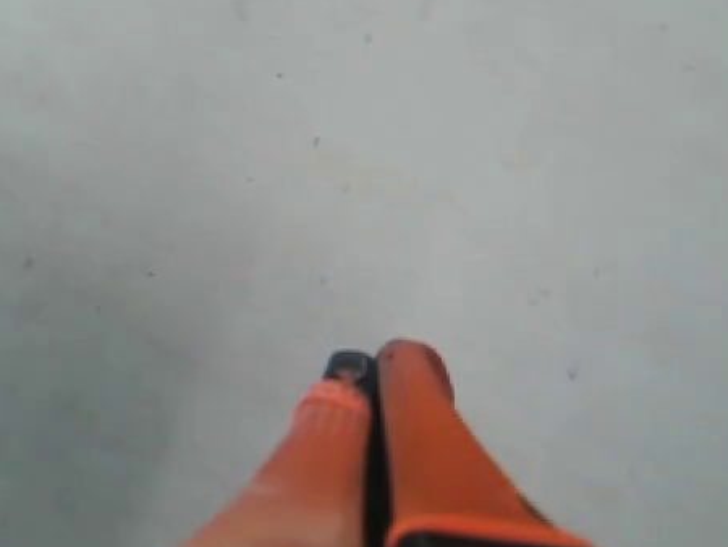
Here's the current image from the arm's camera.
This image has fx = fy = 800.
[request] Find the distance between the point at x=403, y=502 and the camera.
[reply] About 0.080 meters.
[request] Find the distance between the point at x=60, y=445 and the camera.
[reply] About 0.331 meters.
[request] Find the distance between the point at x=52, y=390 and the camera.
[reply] About 0.329 meters.
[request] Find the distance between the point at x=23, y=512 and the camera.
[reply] About 0.333 meters.
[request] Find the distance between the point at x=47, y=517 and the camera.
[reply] About 0.334 meters.
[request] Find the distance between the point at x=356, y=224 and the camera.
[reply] About 0.322 meters.
